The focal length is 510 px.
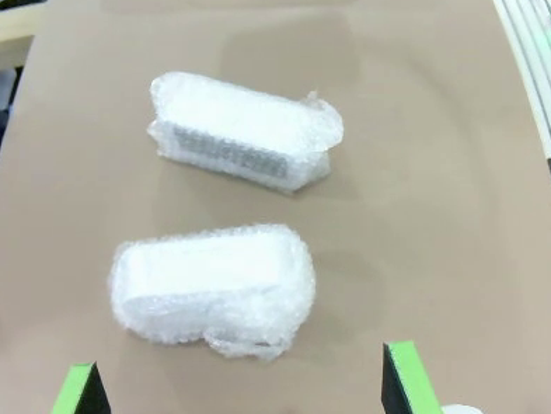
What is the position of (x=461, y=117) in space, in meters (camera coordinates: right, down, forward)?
(0.202, -0.097, 0.521)

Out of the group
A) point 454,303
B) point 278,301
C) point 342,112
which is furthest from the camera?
point 342,112

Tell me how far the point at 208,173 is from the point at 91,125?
0.145 metres

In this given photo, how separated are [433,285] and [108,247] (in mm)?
305

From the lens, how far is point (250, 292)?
36.0 centimetres

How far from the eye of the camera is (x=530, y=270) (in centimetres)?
44.9

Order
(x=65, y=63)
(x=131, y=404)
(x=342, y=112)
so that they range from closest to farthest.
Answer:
(x=131, y=404)
(x=342, y=112)
(x=65, y=63)

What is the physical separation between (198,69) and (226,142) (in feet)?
0.526

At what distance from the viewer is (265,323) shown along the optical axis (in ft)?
1.172

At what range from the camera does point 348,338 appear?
1.404 ft

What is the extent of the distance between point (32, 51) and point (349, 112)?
1.306 ft

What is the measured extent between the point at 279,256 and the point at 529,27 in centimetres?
67.7

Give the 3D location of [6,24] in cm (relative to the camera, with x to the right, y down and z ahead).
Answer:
(-90.1, -63.0, 148.5)

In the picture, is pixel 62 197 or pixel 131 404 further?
pixel 62 197

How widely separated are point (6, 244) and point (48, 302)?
0.083 m

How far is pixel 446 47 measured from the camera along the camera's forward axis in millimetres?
562

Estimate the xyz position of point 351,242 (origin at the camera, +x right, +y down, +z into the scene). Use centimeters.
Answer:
(7.0, 3.2, 46.4)

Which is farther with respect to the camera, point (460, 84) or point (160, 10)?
point (160, 10)

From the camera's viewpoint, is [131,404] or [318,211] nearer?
[131,404]

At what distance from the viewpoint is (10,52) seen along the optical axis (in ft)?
4.907

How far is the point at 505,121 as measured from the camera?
0.518 m

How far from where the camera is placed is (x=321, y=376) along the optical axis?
414mm

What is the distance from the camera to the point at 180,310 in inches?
14.16
